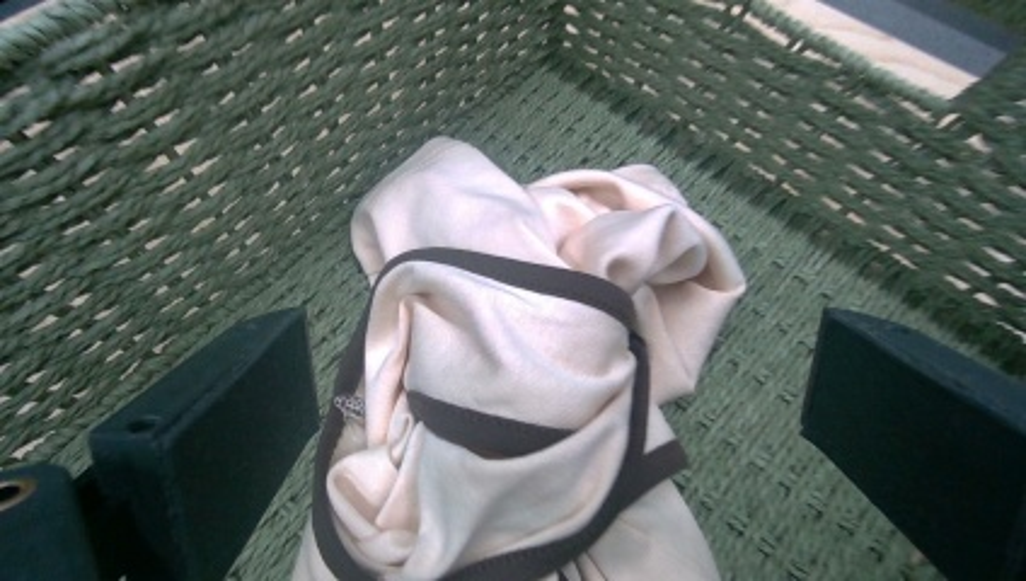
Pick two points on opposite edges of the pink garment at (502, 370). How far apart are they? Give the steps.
Actual size ~ 12.6 cm
Edge pixels: (345, 357), (695, 386)
Apparent size = sqrt((695 - 345)**2 + (386 - 357)**2) = 351 px
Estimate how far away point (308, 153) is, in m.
0.192
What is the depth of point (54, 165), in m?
0.130
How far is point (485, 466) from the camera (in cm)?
12.2
